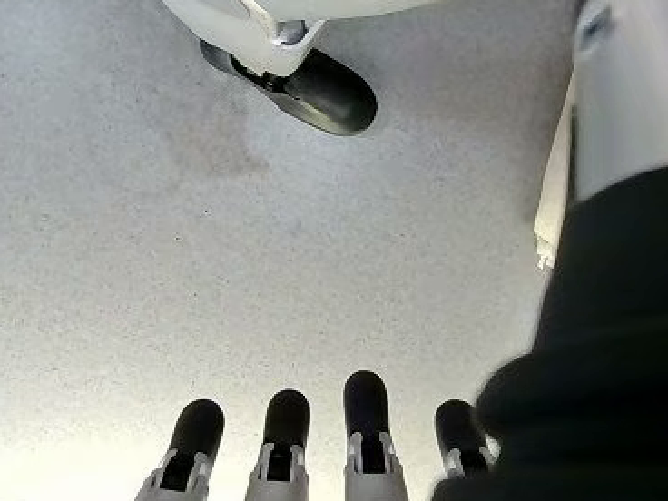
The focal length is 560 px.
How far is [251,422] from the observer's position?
68.3cm

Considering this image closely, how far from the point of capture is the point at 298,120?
1.961 ft

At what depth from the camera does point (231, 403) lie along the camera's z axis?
67.2 centimetres

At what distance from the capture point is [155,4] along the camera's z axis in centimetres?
56.4

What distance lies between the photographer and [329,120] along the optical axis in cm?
57.2

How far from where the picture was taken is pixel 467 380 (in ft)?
2.33
